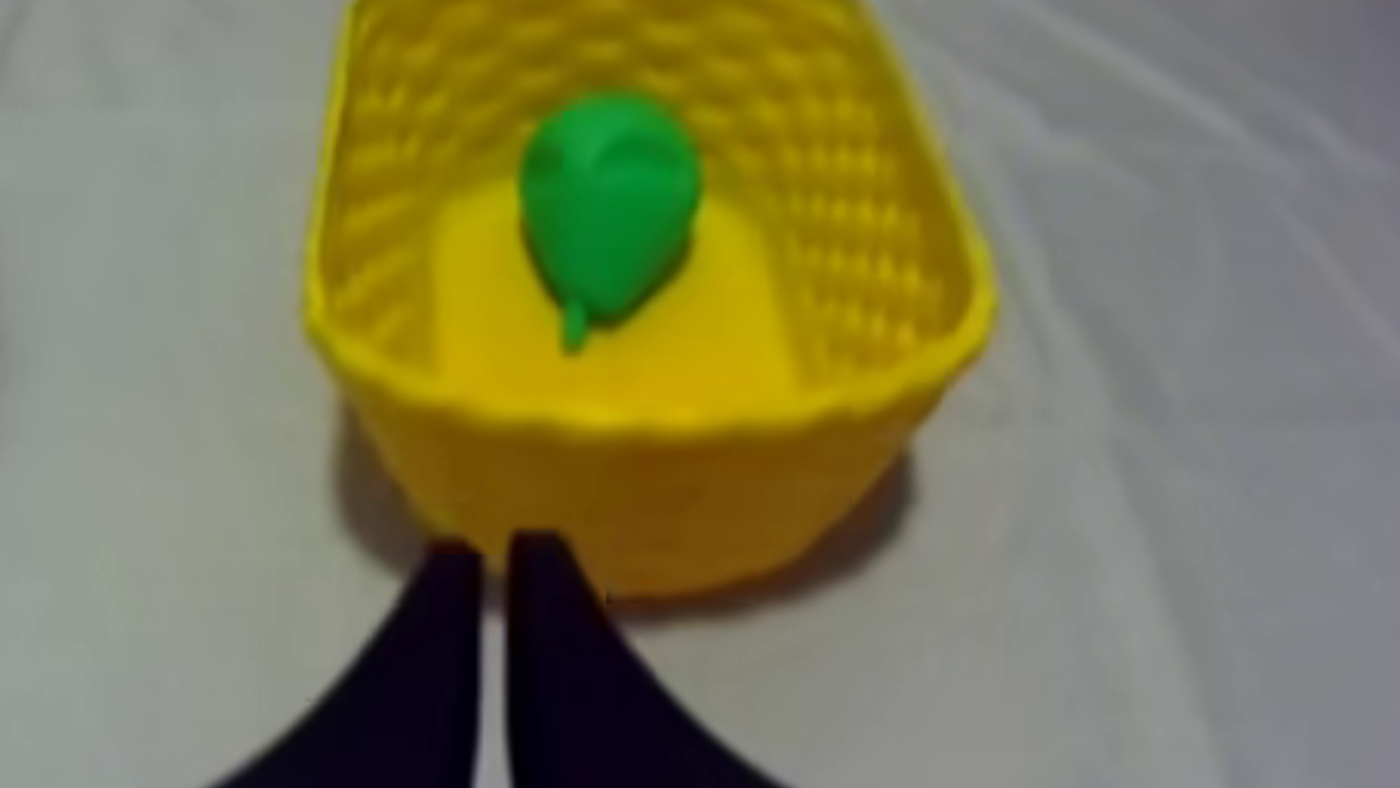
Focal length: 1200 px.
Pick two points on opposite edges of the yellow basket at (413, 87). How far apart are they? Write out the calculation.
Actual span ≈ 17.9 cm
Opposite edges: (311, 218), (993, 323)
Span in the image = √((993 − 311)² + (323 − 218)²) = 690 px
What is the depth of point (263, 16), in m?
0.552
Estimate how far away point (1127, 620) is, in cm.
33.5
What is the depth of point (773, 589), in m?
0.343
